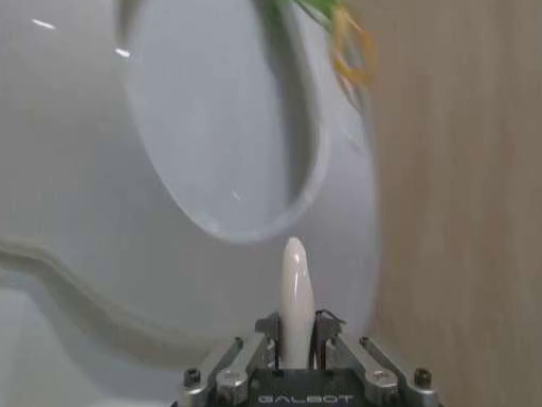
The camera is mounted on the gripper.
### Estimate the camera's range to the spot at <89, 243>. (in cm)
22.3 centimetres from the camera.

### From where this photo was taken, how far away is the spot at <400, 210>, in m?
I'd say 0.709 metres.

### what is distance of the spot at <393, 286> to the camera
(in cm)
Estimated at 68.8 centimetres.

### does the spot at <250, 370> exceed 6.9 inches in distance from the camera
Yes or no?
No

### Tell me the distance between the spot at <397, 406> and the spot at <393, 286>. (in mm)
Approximately 612 millimetres.

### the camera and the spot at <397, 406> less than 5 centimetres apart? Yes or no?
No

